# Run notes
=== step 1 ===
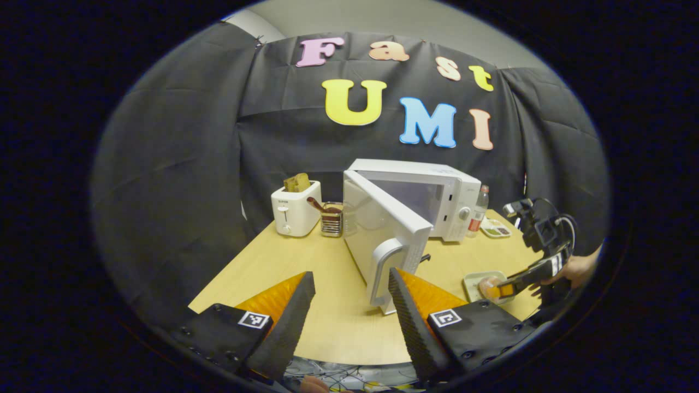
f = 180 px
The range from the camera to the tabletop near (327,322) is 27.0 cm.
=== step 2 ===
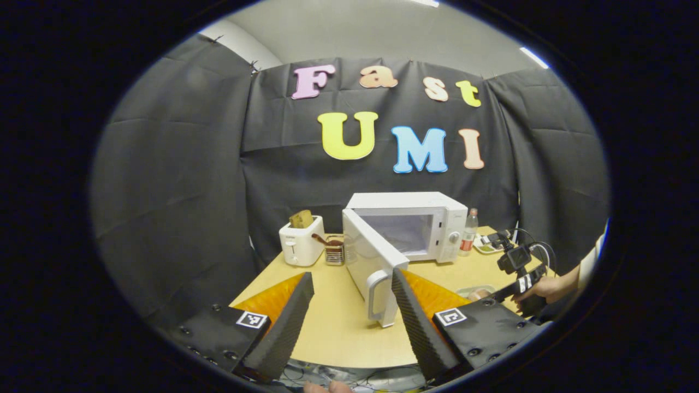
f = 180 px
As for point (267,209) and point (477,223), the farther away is point (267,209).
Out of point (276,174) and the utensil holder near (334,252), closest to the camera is the utensil holder near (334,252).
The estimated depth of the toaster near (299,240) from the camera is 60.8 cm.
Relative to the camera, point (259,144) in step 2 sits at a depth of 92.6 cm.
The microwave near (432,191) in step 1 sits 59.0 cm from the camera.
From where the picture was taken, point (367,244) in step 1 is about 36.1 cm away.
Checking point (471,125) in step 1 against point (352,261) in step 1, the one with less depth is point (352,261) in step 1.
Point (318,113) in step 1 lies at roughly 82.2 cm from the camera.
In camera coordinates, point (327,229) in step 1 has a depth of 61.3 cm.
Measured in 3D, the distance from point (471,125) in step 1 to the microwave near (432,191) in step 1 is 77.3 cm.
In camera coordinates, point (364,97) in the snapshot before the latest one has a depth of 81.8 cm.
